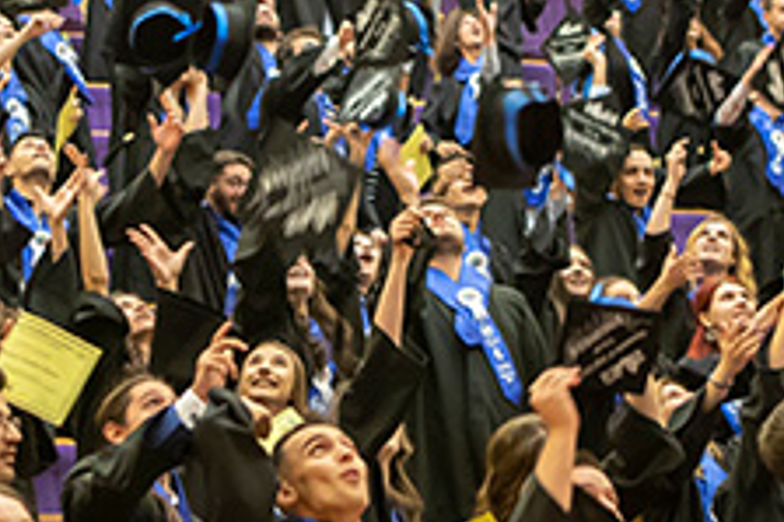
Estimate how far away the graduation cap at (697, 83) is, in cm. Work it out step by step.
Opposite edges: (713, 59), (678, 118)
Actual span ≈ 27.4 cm
Span in pixels = √((713 - 678)² + (118 - 59)²) = 69 px
Focal length ≈ 2470 px
Distance = focal length × actual span / span in pixels = 2470 × 27.4 / 69 = 980.8 cm
